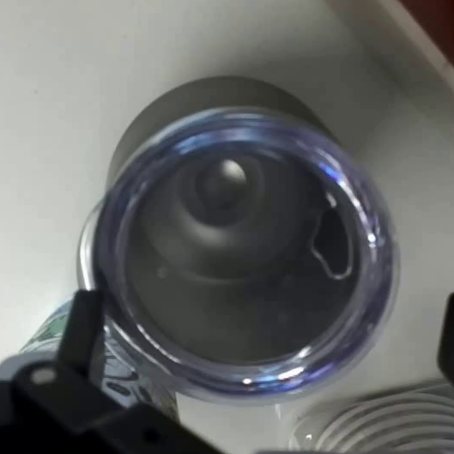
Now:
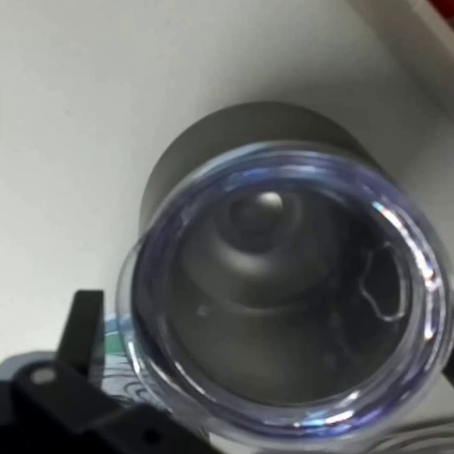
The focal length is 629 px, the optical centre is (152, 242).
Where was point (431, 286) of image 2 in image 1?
[374, 241]
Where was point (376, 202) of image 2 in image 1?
[322, 162]
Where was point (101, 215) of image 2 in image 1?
[71, 193]
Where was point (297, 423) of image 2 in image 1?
[251, 379]
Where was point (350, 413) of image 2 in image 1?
[302, 368]
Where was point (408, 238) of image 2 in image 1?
[353, 197]
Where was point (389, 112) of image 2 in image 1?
[348, 88]
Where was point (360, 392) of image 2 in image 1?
[312, 348]
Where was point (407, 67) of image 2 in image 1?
[364, 43]
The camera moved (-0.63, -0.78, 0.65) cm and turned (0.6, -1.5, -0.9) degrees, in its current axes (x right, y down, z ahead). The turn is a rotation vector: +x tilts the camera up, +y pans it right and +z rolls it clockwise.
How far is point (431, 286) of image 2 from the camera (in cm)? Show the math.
Same point in image 1: (374, 241)
Lens distortion: small
With the camera's turn undone = (374, 241) rotated by (-0.6, 1.5, 0.9) degrees = (393, 251)
Shift in x = 393 - 431 = -38 px
Pixels from centre = 393 - 152 = 241 px
Depth = (focal length · move right - pixels from centre · move ahead) / shift = (629 · (-0.63) - 241 · 0.65) / (-38) = (-396.27 - 156.65) / (-38) = -552.92 / (-38) = 14.6 cm
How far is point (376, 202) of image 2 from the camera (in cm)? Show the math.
Same point in image 1: (322, 162)
Lens distortion: small
With the camera's turn undone = (322, 162) rotated by (-0.6, 1.5, 0.9) degrees = (341, 171)
Shift in x = 341 - 376 = -35 px
Pixels from centre = 341 - 152 = 189 px
Depth = (focal length · move right - pixels from centre · move ahead) / shift = (629 · (-0.63) - 189 · 0.65) / (-35) = (-396.27 - 122.85) / (-35) = -519.12 / (-35) = 14.8 cm
